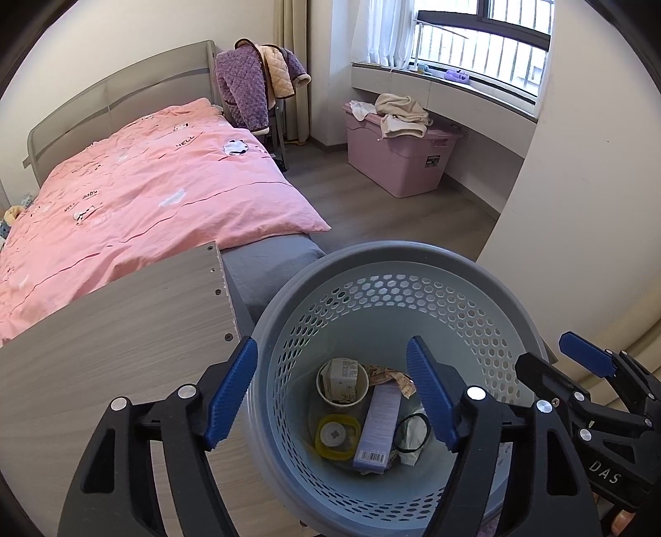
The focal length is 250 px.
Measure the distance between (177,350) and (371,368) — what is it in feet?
0.916

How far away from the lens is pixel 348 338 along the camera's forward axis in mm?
317

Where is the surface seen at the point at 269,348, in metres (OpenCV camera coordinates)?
(-0.044, 0.047, 0.173)

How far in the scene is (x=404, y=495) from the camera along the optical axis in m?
0.194

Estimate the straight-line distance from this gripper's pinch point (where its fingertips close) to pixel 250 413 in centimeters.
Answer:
7.0

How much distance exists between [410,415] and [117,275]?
56.6cm

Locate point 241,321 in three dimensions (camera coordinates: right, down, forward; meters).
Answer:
(-0.093, 0.040, 0.248)

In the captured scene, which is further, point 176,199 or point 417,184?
point 417,184

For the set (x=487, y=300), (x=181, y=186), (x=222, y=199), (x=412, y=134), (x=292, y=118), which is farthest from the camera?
(x=292, y=118)

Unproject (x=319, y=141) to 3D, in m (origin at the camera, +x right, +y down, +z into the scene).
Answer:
(-0.106, -1.183, 1.907)

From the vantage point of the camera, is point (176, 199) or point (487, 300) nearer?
point (487, 300)

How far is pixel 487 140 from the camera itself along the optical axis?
1.180 m

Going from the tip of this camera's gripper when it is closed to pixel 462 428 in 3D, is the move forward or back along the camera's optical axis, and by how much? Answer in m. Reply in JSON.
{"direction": "back", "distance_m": 0.071}

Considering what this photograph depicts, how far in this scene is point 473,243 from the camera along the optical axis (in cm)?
123.5

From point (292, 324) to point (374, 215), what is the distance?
1234 millimetres

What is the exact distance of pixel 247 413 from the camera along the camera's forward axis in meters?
0.139

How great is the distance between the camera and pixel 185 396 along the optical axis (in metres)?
0.065

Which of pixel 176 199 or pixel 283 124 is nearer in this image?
pixel 176 199

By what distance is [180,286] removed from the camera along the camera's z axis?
0.238m

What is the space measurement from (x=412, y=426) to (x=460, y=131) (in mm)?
1635

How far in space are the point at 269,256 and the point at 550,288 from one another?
963mm

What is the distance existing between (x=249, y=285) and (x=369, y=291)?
9.23 inches

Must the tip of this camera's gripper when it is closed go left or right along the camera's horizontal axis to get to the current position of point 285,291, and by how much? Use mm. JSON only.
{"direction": "left", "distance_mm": 36}

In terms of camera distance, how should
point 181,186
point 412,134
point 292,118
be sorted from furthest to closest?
point 292,118, point 412,134, point 181,186

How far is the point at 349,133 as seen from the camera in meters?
1.509

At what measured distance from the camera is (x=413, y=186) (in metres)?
1.422

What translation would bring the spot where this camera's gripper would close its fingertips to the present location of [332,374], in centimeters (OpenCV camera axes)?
(0.1, 9.0, 19.8)
